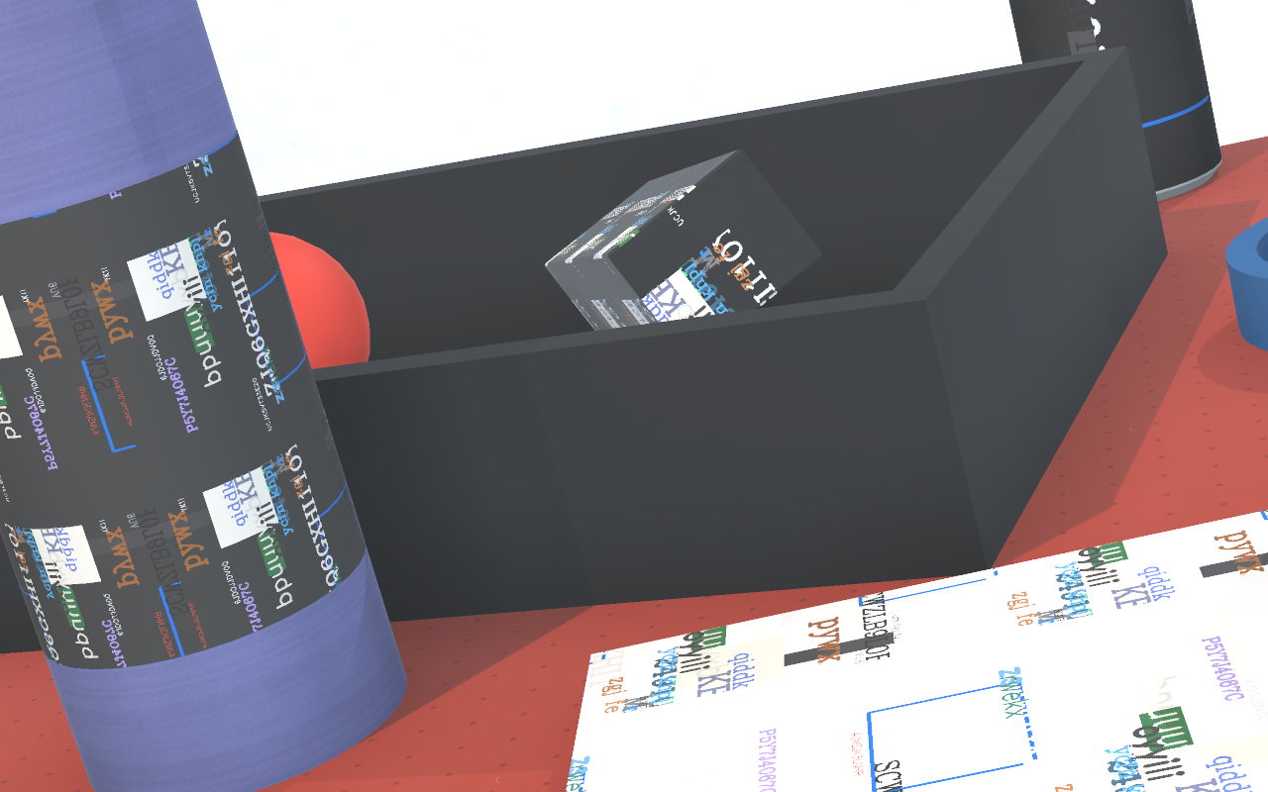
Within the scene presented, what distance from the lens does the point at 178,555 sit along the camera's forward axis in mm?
598

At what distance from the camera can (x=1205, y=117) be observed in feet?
3.011

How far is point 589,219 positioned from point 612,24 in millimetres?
2691

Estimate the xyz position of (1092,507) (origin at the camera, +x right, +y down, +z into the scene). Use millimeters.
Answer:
(122, 30, 653)

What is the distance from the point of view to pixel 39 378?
58.5cm

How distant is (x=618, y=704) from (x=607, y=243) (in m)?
0.191

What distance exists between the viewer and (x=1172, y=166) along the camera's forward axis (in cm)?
91.1

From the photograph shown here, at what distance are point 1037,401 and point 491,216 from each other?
0.305 meters

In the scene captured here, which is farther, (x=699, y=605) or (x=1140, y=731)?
(x=699, y=605)

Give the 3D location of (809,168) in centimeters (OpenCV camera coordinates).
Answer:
(6.3, -8.1, 87.7)

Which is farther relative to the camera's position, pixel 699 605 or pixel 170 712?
pixel 699 605

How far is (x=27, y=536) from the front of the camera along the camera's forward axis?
0.607m

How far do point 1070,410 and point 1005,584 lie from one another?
139 mm

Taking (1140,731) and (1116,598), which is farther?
(1116,598)

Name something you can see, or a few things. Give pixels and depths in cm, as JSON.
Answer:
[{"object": "box", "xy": [686, 248], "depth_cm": 69.2}]

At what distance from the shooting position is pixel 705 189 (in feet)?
2.271

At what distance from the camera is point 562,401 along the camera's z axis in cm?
65.7

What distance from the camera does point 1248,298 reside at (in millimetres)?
733
